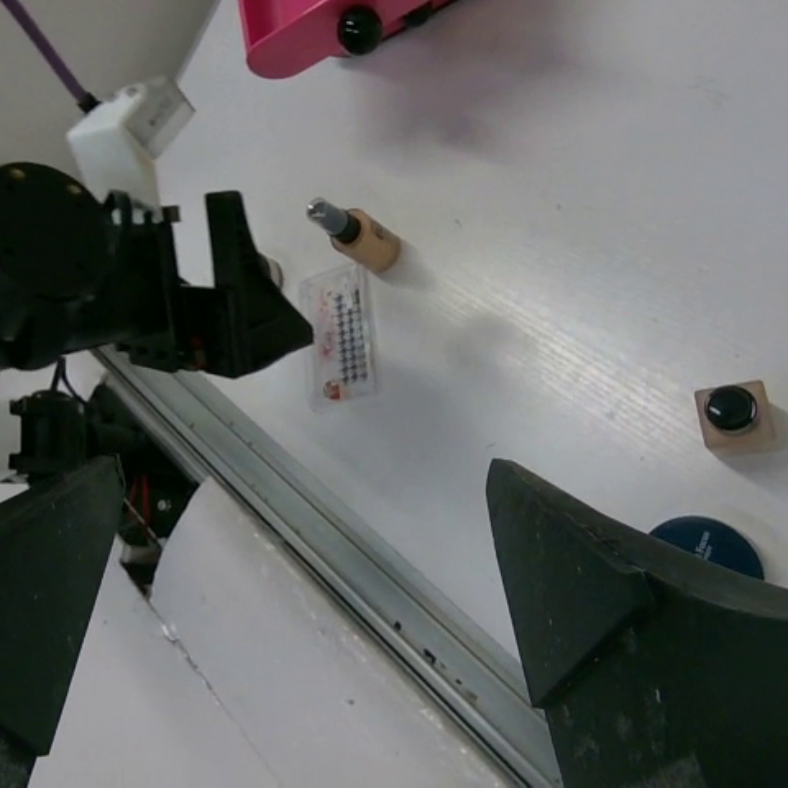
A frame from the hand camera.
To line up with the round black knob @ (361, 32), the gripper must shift right.
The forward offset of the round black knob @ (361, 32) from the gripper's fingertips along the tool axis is 0.363 m.
